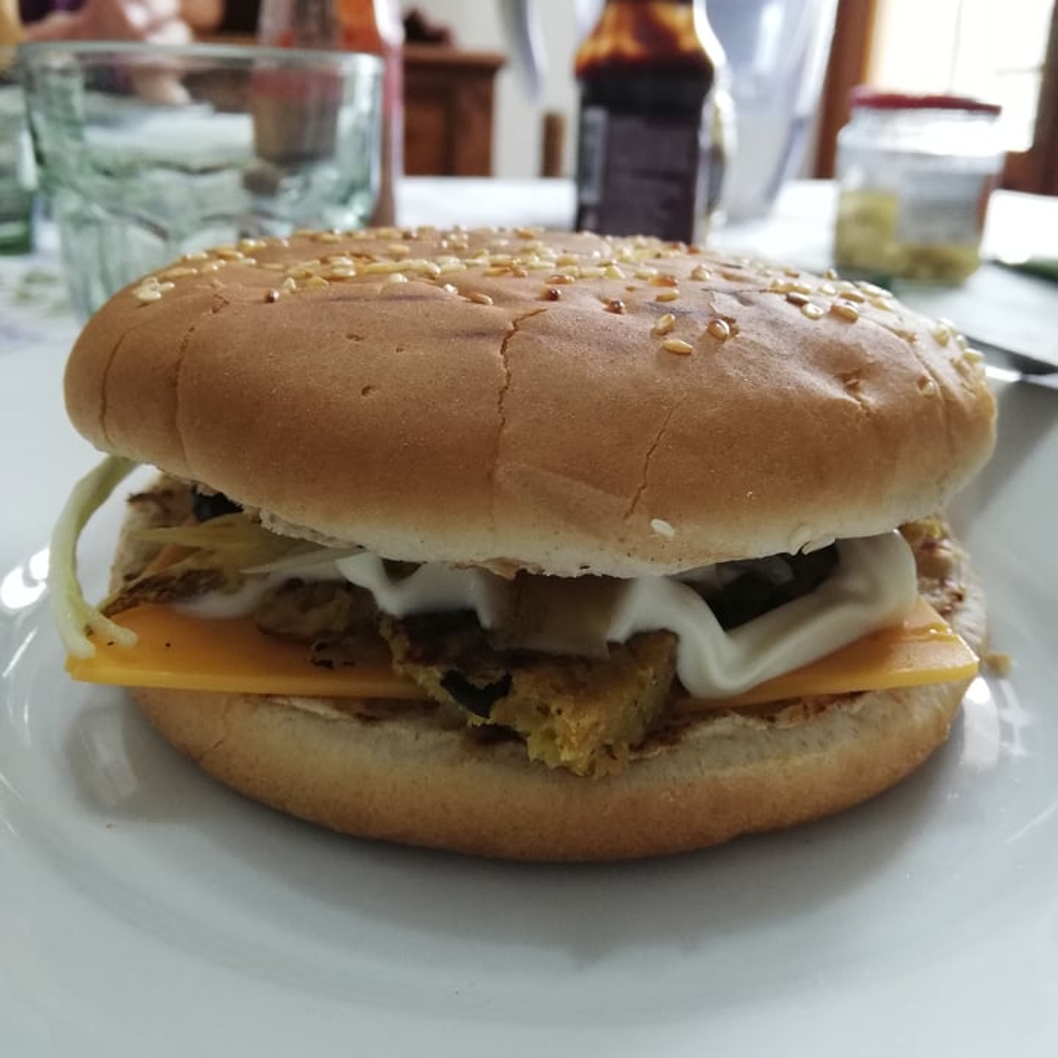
What distance separates the clear glass tumbler at 194,150 from the camera?
A) 8.8 inches
B) 14.7 inches
B) 14.7 inches
depth of the burger at 529,531
A) 5.2 inches
B) 10.8 inches
C) 7.5 inches
D) 3.6 inches
C) 7.5 inches
What depth does the camera see the bottom bun at 542,801 at?
A) 4.4 inches
B) 7.9 inches
B) 7.9 inches
What's the depth of the top bun at 537,398 in this frame?
A) 3.8 inches
B) 7.6 inches
B) 7.6 inches
Guess how far the yellow cheese slice at 294,672 is from the lens.
A) 2.2 inches
B) 8.3 inches
C) 4.3 inches
B) 8.3 inches
Could you work out the distance between the bottom bun at 542,801 and the top bun at 537,398?
A) 1.8 inches
B) 0.5 inches
C) 0.9 inches
A) 1.8 inches
